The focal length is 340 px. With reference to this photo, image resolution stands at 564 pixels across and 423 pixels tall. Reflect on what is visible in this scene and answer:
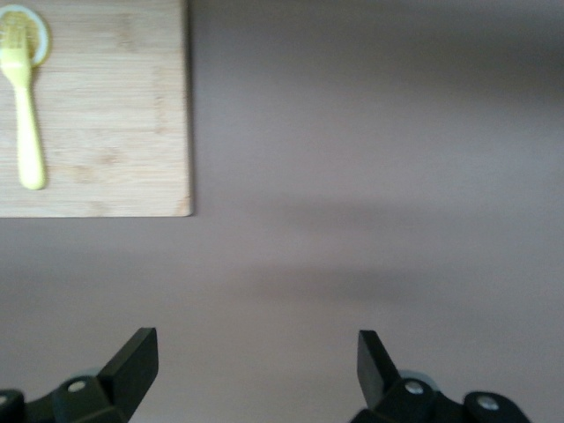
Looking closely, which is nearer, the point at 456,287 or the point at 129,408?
the point at 129,408

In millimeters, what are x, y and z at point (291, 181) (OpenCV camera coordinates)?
(8, -36, 384)

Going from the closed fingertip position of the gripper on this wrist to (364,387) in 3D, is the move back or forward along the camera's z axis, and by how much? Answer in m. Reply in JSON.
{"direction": "back", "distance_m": 0.027}

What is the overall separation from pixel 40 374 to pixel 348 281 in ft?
1.254

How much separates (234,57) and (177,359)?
353 mm

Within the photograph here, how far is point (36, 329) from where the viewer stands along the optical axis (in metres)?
0.395

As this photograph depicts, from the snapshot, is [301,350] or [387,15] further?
[301,350]

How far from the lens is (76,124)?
349 millimetres

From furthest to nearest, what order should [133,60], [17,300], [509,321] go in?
[509,321] → [17,300] → [133,60]

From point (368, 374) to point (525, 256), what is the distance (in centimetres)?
38.0

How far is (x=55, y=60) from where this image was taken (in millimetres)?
339

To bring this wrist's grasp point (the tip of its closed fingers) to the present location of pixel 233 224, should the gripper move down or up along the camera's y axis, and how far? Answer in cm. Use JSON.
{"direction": "up", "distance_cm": 4.7}

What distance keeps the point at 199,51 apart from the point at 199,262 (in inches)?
9.09

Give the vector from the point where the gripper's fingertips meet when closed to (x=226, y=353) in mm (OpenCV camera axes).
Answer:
(-59, 110, 246)

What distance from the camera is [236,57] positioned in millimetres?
363

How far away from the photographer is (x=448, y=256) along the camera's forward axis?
403mm

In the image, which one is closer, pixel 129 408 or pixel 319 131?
pixel 129 408

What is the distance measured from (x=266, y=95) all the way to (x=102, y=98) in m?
0.169

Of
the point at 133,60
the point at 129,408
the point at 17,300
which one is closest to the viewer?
the point at 129,408

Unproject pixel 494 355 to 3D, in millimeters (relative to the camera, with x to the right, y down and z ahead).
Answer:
(264, 179, 423)

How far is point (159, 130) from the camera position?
35.6 centimetres

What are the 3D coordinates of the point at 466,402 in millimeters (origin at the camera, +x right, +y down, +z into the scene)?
(52, 54, 97)

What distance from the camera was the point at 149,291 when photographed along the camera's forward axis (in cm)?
39.5

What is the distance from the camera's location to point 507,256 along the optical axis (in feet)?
1.331

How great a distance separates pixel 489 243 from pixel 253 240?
0.918ft

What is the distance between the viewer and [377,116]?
0.377 m

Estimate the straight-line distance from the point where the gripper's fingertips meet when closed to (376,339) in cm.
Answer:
5.6
